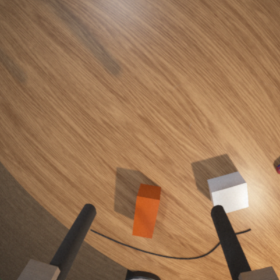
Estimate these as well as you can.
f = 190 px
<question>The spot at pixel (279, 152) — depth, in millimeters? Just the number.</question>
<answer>249</answer>
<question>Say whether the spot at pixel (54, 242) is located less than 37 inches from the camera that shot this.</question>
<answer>no</answer>
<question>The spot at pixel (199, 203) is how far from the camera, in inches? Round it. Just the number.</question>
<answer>12</answer>
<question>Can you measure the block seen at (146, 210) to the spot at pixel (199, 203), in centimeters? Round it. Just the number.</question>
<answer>10</answer>
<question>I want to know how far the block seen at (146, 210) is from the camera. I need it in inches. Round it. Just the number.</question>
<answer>11</answer>
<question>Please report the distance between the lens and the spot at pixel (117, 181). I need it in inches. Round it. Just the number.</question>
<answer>12</answer>
